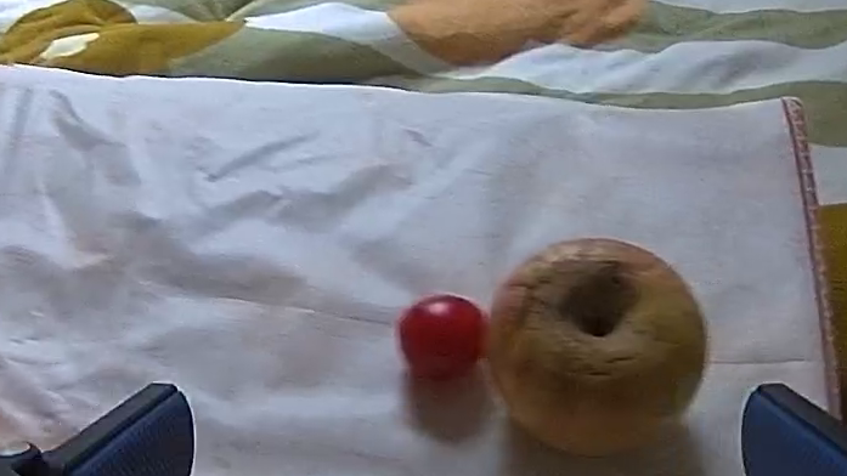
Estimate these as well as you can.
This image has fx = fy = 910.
[request] Looking at the gripper camera image, is the yellowish apple narrower than 1 in?
1. No
2. Yes
[reply] 1
[request] If the camera stays put, does the yellowish apple need to go right or left to end up horizontally centred?
1. left
2. right
[reply] 1
[request] For the red cherry tomato at <441, 336>, the stationary target, which direction must the yellowish apple be moved horizontally in the image?
1. left
2. right
[reply] 1
